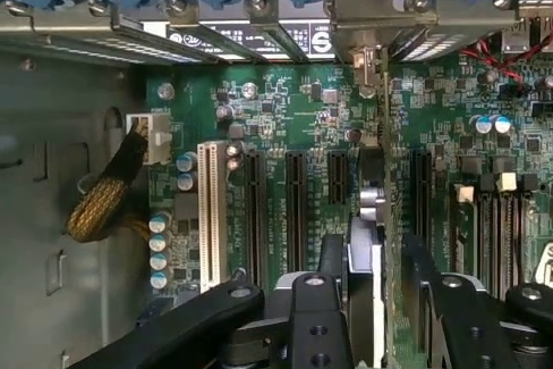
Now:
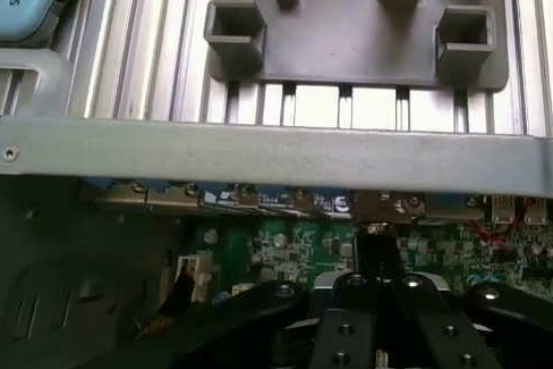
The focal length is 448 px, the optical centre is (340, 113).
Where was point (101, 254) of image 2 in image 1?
[4, 112]
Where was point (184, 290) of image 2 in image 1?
[132, 151]
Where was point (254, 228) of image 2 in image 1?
[216, 77]
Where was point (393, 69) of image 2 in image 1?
out of view
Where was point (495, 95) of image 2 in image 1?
out of view
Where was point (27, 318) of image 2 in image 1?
out of view
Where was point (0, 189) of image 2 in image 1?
out of view
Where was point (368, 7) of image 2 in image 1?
out of view
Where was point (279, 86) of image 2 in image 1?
out of view
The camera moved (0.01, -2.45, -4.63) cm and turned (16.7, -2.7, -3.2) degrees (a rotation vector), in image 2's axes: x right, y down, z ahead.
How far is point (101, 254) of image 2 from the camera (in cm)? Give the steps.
In image 1: (4, 112)
Lens distortion: small
Corrected for the turn = (4, 112) rotated by (-16.7, 2.7, 3.2) degrees = (22, 225)
Shift in x = 22 − 101 = -79 px
Pixels from centre = 22 − 340 = -318 px
Depth = (focal length × move right − pixels from centre × move ahead) / shift = (448 × 0.01 − (-318) × (-4.63)) / (-79) = (4.48 − 1472.34) / (-79) = -1467.86 / (-79) = 18.6 cm
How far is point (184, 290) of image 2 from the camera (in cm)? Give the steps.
In image 1: (132, 151)
Lens distortion: small
Corrected for the turn = (132, 151) rotated by (-16.7, 2.7, 3.2) degrees = (139, 275)
Shift in x = 139 − 184 = -45 px
Pixels from centre = 139 − 340 = -201 px
Depth = (focal length × move right − pixels from centre × move ahead) / shift = (448 × 0.01 − (-201) × (-4.63)) / (-45) = (4.48 − 930.63) / (-45) = -926.15 / (-45) = 20.6 cm
